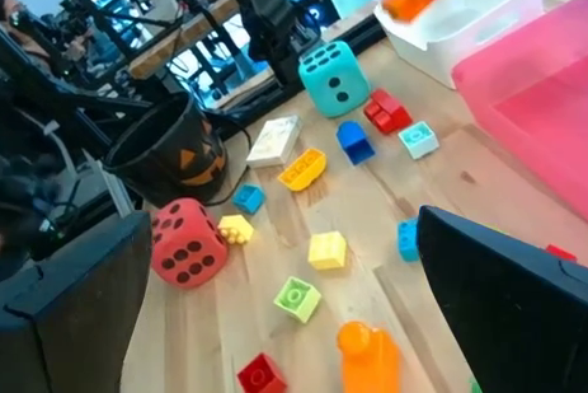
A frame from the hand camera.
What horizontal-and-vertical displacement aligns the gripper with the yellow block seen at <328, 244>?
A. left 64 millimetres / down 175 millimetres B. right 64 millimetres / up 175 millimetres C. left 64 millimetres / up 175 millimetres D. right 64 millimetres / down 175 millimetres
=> D.
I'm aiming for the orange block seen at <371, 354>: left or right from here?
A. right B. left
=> A.
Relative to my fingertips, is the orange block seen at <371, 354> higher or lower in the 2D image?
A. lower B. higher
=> A.
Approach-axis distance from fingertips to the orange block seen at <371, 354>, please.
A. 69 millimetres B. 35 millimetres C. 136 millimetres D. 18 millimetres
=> C.
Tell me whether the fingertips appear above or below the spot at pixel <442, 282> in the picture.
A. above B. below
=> A.
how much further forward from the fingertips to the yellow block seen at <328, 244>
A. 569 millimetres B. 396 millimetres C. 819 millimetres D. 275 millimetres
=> D.
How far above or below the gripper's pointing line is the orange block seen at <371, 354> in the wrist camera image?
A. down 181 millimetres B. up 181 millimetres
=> A.
